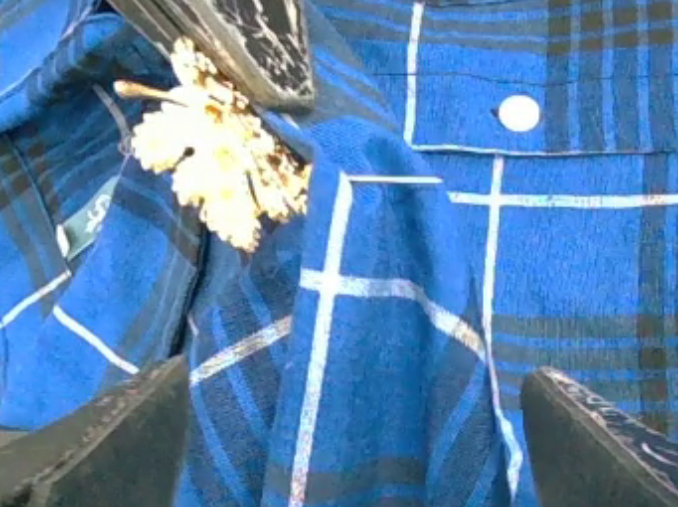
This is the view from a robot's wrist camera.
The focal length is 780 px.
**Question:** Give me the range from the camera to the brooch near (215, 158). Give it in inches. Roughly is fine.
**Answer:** 6 inches.

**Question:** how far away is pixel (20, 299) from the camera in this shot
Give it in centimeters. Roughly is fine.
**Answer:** 29 centimeters.

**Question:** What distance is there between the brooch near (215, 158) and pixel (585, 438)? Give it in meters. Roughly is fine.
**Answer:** 0.08 meters.

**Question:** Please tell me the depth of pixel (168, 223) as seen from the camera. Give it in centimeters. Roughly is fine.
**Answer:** 26 centimeters.

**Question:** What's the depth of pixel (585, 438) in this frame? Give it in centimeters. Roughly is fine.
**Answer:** 11 centimeters.

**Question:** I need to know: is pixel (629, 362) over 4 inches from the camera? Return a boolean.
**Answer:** True

